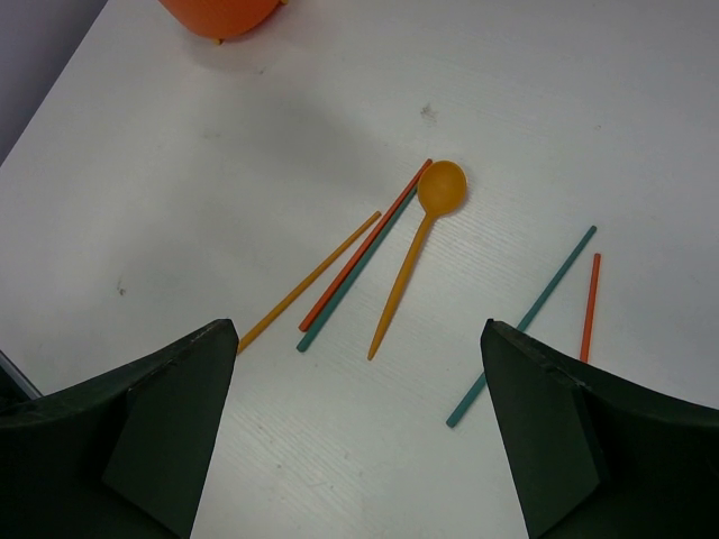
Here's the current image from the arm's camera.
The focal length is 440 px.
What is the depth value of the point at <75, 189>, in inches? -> 20.3 in.
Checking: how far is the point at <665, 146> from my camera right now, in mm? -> 333 mm.
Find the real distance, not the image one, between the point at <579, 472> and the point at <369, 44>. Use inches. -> 17.3 in.
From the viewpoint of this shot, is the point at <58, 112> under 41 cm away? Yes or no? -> No.
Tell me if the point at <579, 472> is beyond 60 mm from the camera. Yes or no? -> Yes.
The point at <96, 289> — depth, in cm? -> 47.1 cm.
